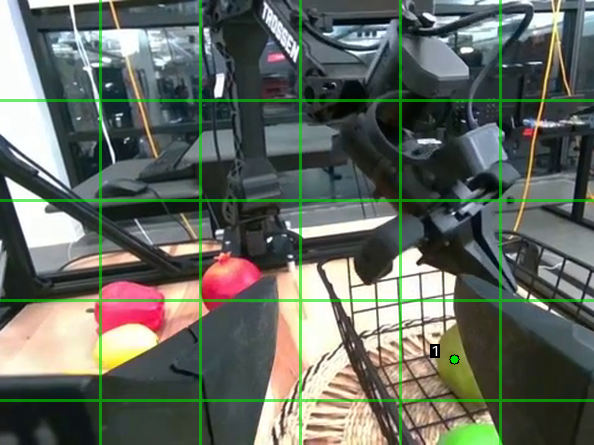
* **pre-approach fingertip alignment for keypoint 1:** 101 millimetres right / 197 millimetres down
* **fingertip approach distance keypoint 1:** 210 millimetres
